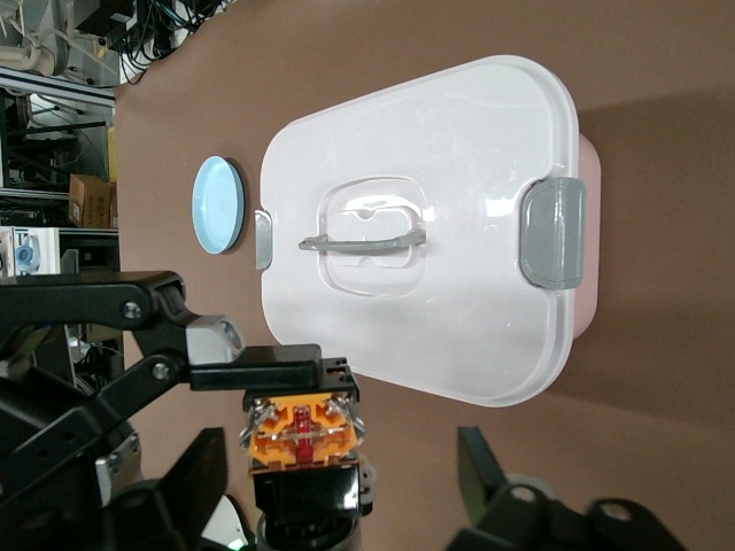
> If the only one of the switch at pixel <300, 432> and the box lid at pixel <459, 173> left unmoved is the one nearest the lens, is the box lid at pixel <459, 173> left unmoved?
No.
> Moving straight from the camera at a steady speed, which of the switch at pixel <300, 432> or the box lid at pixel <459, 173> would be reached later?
The box lid.
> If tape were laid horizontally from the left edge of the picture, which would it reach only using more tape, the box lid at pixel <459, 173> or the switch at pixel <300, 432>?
The box lid.
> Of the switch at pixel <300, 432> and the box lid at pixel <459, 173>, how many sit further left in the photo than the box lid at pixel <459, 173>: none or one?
One.
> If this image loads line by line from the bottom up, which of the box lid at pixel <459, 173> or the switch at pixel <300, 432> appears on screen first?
The switch.
